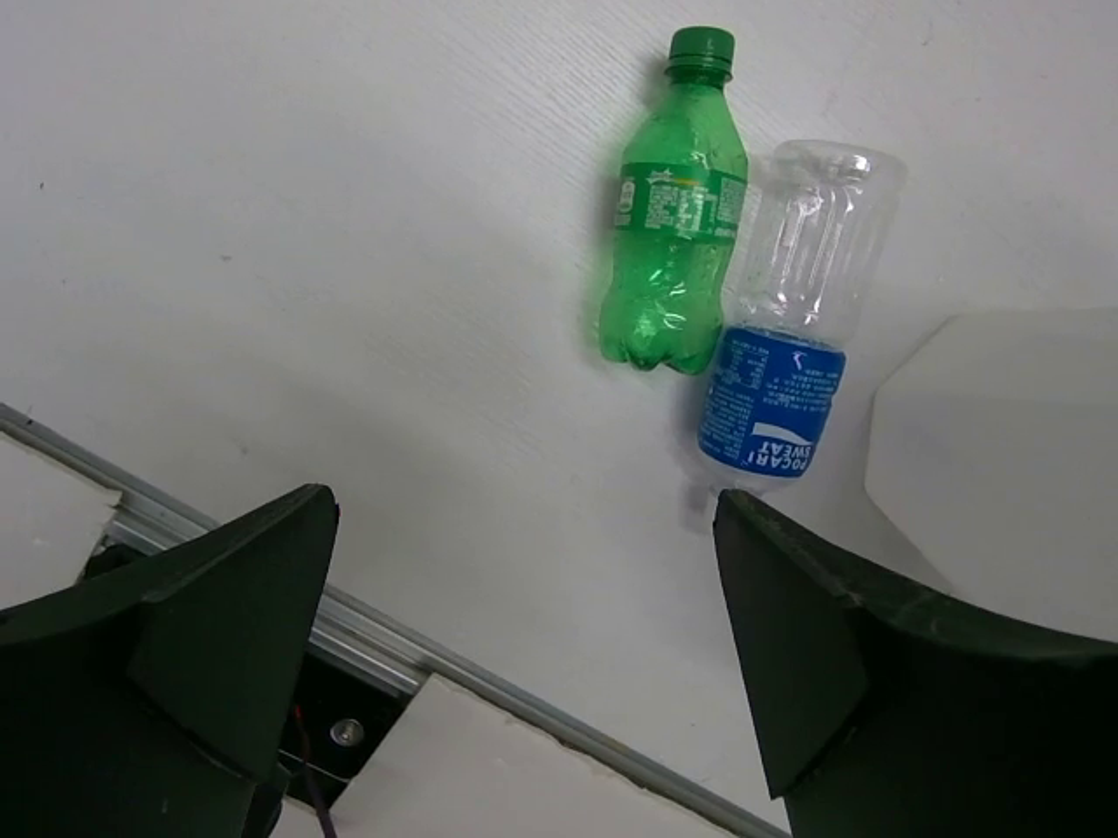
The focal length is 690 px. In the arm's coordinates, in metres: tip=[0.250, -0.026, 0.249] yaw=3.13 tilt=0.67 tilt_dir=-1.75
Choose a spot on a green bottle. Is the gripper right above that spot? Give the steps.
Green bottle: at (685, 166)
Spot straight below the gripper: (482, 359)
Offset right in the picture ≈ 0.093 m
Offset up in the picture ≈ 0.096 m
Picture right, in the arm's axes = (cos(yaw), sin(yaw)) = (cos(3.13), sin(3.13)) = (-1.000, 0.012)
Picture up, in the arm's axes = (-sin(yaw), cos(yaw)) = (-0.012, -1.000)
Move = offset right × picture right + offset up × picture up = 0.093 × (-1.000, 0.012) + 0.096 × (-0.012, -1.000) = (-0.094, -0.095) m
Goal = tip + move = (0.250, -0.026) + (-0.094, -0.095) = (0.156, -0.121) m
Distance to move = √((-0.094)² + (-0.095)²) = 0.134 m
Lined up (within 0.02 m)? 0.134 ≥ 0.02, so no
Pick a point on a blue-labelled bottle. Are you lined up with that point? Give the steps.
Blue-labelled bottle: at (828, 192)
Spot straight below the gripper: (482, 359)
Offset right in the picture ≈ 0.186 m
Offset up in the picture ≈ 0.091 m
Picture right, in the arm's axes = (cos(yaw), sin(yaw)) = (cos(3.13), sin(3.13)) = (-1.000, 0.012)
Picture up, in the arm's axes = (-sin(yaw), cos(yaw)) = (-0.012, -1.000)
Move = offset right × picture right + offset up × picture up = 0.186 × (-1.000, 0.012) + 0.091 × (-0.012, -1.000) = (-0.187, -0.089) m
Goal = tip + move = (0.250, -0.026) + (-0.187, -0.089) = (0.063, -0.115) m
Distance to move = √((-0.187)² + (-0.089)²) = 0.207 m
Lined up (within 0.02 m)? 0.207 ≥ 0.02, so no
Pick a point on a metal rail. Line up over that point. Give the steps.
Metal rail: at (362, 638)
Spot straight below the gripper: (482, 359)
Offset right in the picture ≈ -0.077 m
Offset up in the picture ≈ -0.172 m
Picture right, in the arm's axes = (cos(yaw), sin(yaw)) = (cos(3.13), sin(3.13)) = (-1.000, 0.012)
Picture up, in the arm's axes = (-sin(yaw), cos(yaw)) = (-0.012, -1.000)
Move = offset right × picture right + offset up × picture up = -0.077 × (-1.000, 0.012) + (-0.172) × (-0.012, -1.000) = (0.079, 0.171) m
Goal = tip + move = (0.250, -0.026) + (0.079, 0.171) = (0.329, 0.145) m
Distance to move = √(0.079² + 0.171²) = 0.188 m
Lined up before the move (within 0.02 m)? 0.188 ≥ 0.02, so no
